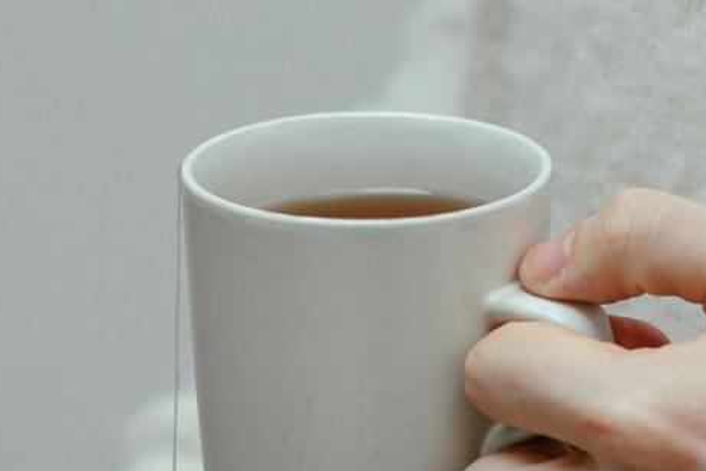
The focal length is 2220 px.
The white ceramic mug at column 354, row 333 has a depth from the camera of 20 inches.
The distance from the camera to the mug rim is 19 inches.
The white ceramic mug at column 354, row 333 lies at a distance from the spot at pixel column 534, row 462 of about 2 inches.
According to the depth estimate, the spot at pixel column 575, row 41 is 26 inches from the camera.
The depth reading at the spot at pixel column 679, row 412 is 20 inches.
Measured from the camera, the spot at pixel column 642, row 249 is 20 inches away.
